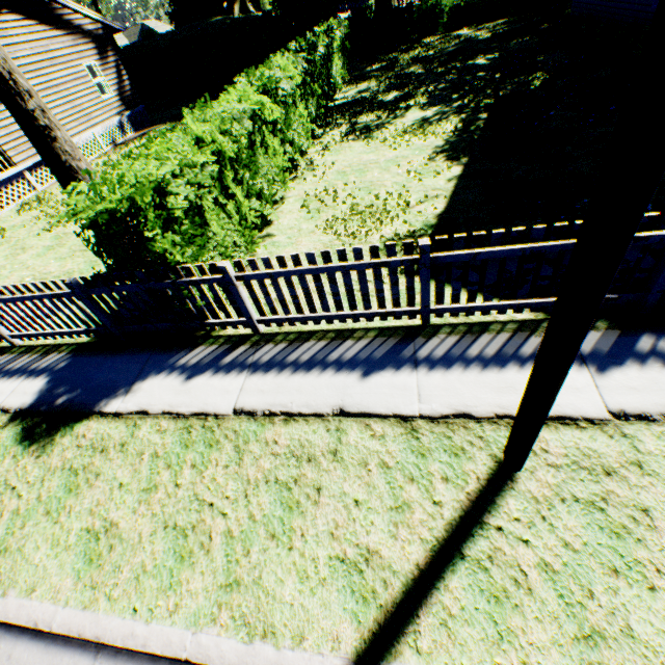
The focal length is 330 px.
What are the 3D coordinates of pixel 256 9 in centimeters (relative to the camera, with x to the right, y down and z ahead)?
(-1461, -6171, 6359)

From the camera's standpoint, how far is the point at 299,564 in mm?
2840

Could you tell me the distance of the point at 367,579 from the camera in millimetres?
2676

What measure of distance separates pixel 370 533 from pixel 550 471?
168 centimetres

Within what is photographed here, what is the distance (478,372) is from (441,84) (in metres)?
14.5

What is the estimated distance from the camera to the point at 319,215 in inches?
298

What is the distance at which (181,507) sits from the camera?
3.40 m

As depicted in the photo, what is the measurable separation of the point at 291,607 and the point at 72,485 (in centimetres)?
297

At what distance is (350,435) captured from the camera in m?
3.56

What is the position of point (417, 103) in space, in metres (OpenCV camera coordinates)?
(3.13, -8.47, 12.29)

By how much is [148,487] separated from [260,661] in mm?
2023

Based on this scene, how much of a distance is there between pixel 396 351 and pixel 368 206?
14.0 ft

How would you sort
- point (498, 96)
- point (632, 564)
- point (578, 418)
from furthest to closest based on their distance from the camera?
point (498, 96) > point (578, 418) > point (632, 564)

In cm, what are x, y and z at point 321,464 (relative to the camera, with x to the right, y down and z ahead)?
(-11, 136, 341)

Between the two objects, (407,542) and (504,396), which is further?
(504,396)

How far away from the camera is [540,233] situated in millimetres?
3492

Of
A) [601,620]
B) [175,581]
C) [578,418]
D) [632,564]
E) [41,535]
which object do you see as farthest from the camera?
[41,535]

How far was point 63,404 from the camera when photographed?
4.83 m

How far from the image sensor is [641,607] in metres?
2.26

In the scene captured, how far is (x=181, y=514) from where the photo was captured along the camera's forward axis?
11.0ft

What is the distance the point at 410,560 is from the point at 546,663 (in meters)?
0.97

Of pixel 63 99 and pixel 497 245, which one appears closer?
pixel 497 245

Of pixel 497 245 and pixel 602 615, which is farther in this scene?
pixel 497 245
